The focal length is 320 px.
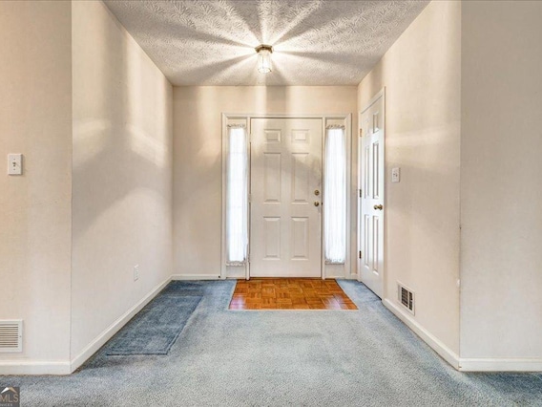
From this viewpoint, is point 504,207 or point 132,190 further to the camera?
point 132,190

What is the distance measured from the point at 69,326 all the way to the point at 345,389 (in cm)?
155

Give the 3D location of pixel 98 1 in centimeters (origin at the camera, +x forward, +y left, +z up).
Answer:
(205, 113, 132)

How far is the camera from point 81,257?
1849 millimetres

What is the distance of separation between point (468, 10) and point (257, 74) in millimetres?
2029

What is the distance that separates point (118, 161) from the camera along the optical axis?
2.34 metres

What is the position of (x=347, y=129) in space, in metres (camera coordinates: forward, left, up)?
(3.81, -0.92, 0.89)

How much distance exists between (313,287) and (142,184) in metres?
2.08

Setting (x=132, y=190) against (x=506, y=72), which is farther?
(x=132, y=190)

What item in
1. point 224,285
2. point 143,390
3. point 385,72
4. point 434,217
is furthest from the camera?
point 224,285

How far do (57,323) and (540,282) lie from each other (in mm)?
2729

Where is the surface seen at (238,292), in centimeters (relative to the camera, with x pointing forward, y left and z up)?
(327, 34, -93)

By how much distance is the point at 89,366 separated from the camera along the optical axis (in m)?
1.82

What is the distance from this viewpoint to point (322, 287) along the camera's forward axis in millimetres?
3509

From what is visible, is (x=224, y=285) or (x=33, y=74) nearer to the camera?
(x=33, y=74)

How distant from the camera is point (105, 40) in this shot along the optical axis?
2136mm

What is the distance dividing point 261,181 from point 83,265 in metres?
2.28

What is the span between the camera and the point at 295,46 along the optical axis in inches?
108

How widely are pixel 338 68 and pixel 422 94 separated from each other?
123cm

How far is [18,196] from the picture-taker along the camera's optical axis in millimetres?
1726

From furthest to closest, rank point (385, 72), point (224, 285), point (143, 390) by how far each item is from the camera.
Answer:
point (224, 285), point (385, 72), point (143, 390)

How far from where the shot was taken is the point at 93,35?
78.0 inches

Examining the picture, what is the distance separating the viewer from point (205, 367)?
1.83m
